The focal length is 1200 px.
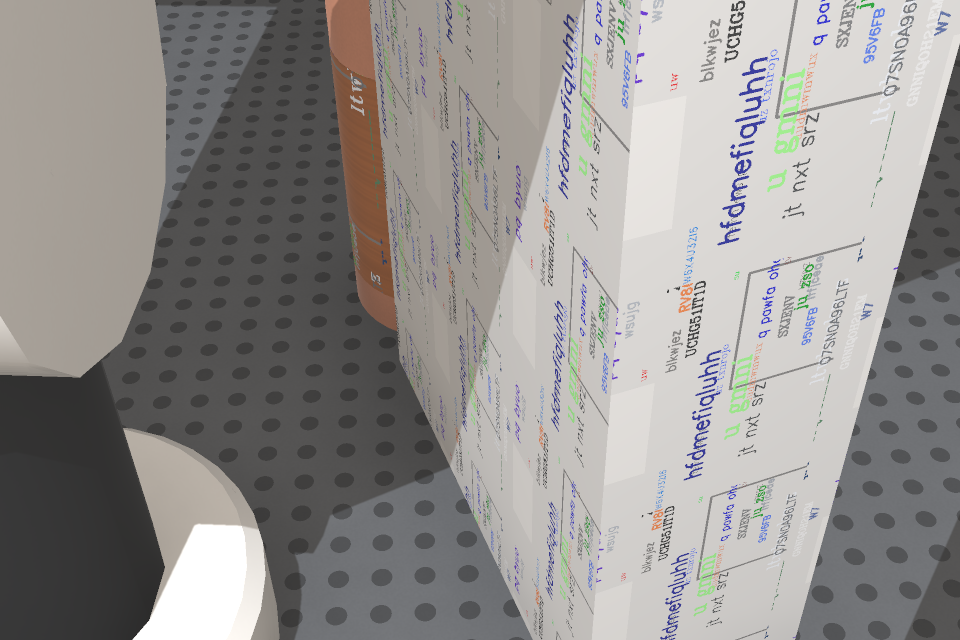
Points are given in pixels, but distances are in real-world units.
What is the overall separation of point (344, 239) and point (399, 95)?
0.488 ft

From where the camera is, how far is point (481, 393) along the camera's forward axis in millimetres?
304

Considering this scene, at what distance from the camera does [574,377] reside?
230 mm

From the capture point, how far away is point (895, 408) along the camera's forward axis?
1.245ft

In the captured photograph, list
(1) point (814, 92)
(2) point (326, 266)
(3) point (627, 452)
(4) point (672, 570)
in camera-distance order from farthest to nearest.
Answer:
(2) point (326, 266) → (4) point (672, 570) → (3) point (627, 452) → (1) point (814, 92)

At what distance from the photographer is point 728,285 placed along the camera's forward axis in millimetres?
206

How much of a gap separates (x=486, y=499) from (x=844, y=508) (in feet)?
0.351

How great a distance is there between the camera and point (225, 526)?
0.305 m

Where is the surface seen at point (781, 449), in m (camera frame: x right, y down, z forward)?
(0.061, 0.026, 0.244)

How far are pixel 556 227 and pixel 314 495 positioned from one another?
16.7 centimetres

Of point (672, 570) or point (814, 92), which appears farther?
point (672, 570)

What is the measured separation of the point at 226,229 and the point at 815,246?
0.292 metres

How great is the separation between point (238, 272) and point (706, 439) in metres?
0.246

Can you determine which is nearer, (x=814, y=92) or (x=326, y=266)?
(x=814, y=92)

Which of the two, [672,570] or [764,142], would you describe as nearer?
[764,142]

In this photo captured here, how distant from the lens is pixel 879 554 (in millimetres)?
338

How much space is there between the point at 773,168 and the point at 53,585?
16.7 cm

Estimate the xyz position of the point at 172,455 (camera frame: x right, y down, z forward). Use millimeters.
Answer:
(-83, 36, 323)

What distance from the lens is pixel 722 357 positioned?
0.218m

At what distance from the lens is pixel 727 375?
0.729 feet

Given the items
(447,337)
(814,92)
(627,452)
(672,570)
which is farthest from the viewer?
(447,337)

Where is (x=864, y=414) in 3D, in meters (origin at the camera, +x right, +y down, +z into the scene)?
(0.121, 0.030, 0.378)

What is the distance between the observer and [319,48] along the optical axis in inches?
21.97
